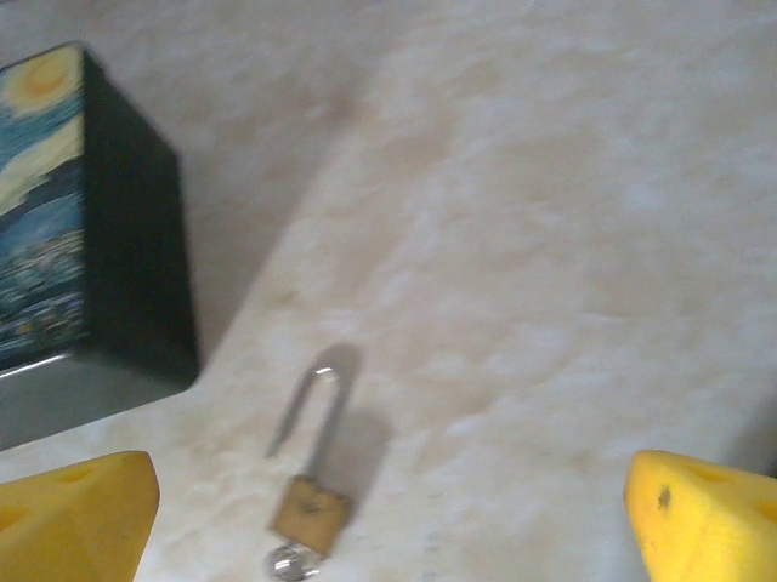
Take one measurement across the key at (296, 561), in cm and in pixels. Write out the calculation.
Actual size ≈ 2.7 cm
Opposite edges: (265, 561), (321, 561)
Size in pixels = 321 - 265 = 56 px
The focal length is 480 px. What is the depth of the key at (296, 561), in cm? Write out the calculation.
Distance = focal length * actual size / size in pixels = 480 * 2.7 / 56 = 23.1 cm
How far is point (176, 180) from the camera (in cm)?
30.1
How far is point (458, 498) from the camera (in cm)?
21.2
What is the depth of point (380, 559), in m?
0.21
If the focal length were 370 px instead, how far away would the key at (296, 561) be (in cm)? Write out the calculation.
Distance = focal length * actual size / size in pixels = 370 * 2.7 / 56 = 17.8 cm
